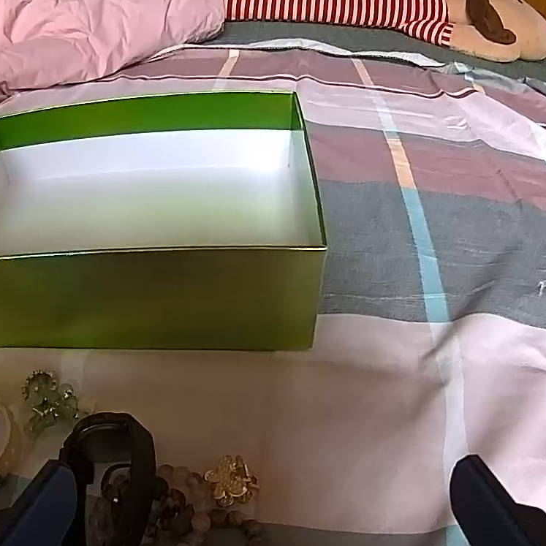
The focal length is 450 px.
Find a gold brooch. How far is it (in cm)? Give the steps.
Position in the image: (233, 486)
Edges: (217, 463), (245, 503)
Apparent span = √((245 - 217)² + (503 - 463)²) = 49 px
Physical span ≈ 2.2 cm
Distance = focal length × physical span / apparent span = 450 × 2.2 / 49 = 20.2 cm
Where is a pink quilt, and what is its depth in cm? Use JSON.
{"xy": [82, 17], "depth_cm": 50.5}
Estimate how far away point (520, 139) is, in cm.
44.9
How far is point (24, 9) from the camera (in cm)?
48.8
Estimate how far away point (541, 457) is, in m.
0.201
